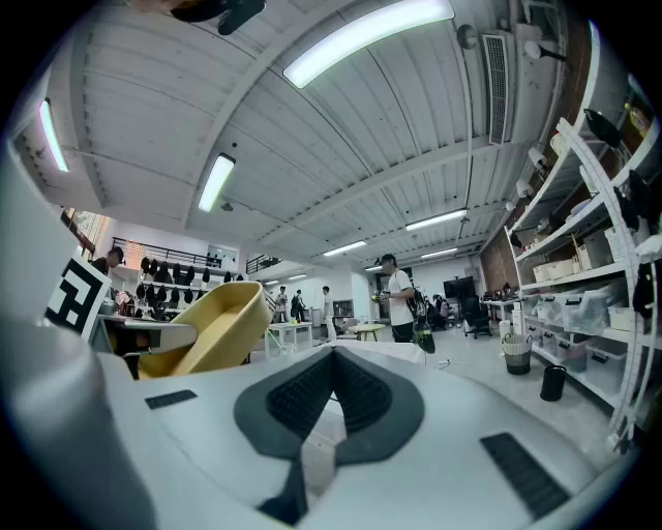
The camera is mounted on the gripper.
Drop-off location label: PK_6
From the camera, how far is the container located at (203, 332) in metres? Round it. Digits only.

0.2

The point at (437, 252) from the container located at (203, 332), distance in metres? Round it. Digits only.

6.0

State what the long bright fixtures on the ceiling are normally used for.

Lighting the room

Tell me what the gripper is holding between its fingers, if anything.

The gripper isn't holding anything.

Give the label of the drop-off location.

PK_6

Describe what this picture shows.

A wide fisheye view of a workshop-like room with a gripper in front, a yellow bin on the left, several people in the background, and white shelves of storage boxes on the right.

